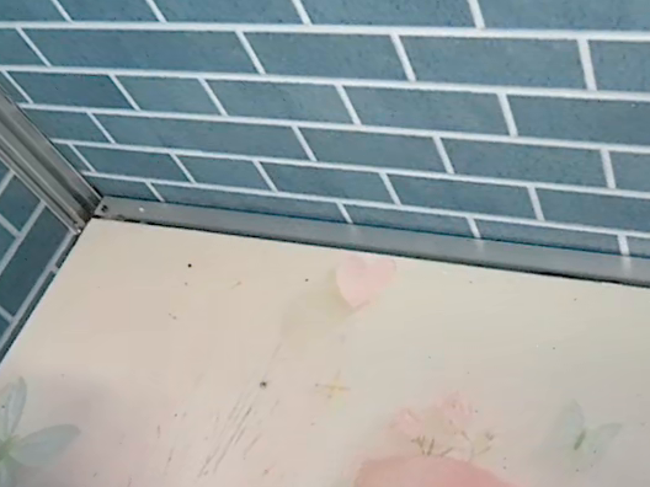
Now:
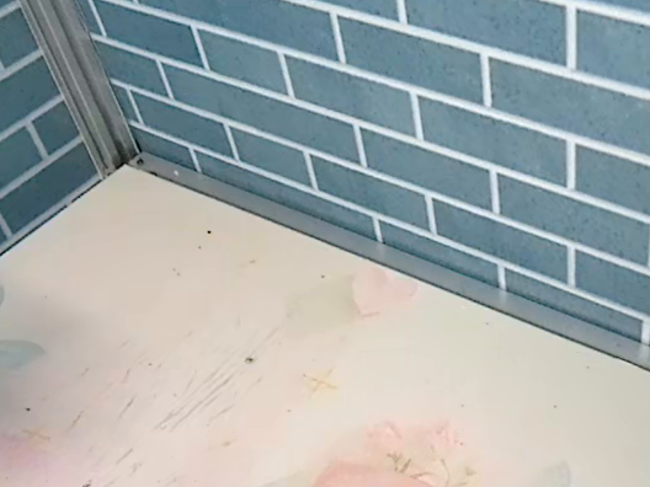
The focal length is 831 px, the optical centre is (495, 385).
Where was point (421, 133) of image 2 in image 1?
[358, 119]
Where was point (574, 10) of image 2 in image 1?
out of view
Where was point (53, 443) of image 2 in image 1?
out of view
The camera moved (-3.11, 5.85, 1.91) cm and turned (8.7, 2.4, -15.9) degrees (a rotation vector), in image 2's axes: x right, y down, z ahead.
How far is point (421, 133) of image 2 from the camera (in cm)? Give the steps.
In image 1: (358, 119)
Lens distortion: small, but non-square pixels can throw off triangulation
Depth by eye: about 60.5 cm
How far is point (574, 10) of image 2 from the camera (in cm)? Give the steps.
In image 1: out of view, so can't triangulate
Depth by eye: about 47.6 cm
